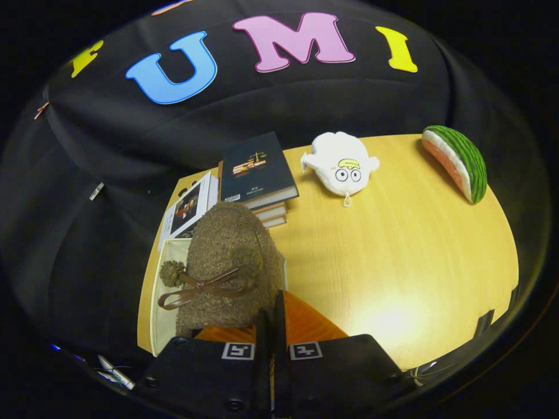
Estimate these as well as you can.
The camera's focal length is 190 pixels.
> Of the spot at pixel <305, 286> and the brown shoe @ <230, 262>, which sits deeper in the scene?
the spot at pixel <305, 286>
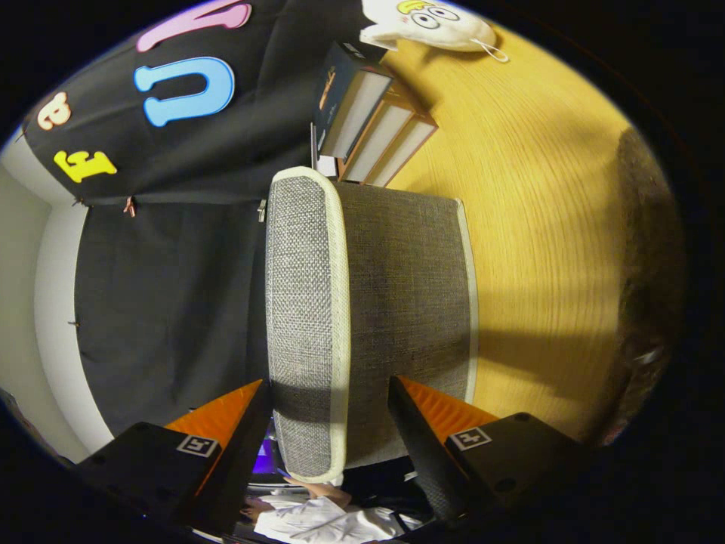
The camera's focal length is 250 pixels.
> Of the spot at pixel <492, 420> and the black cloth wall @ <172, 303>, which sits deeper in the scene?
the black cloth wall @ <172, 303>
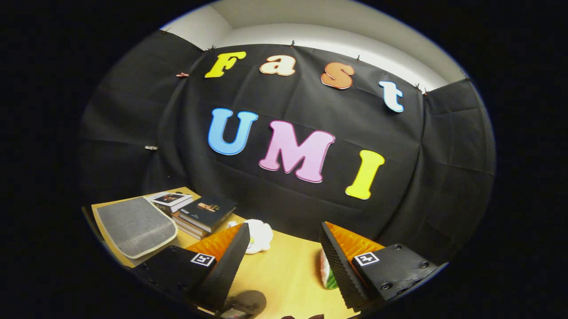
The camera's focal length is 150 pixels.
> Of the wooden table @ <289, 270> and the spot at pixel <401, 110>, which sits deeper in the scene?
the spot at pixel <401, 110>
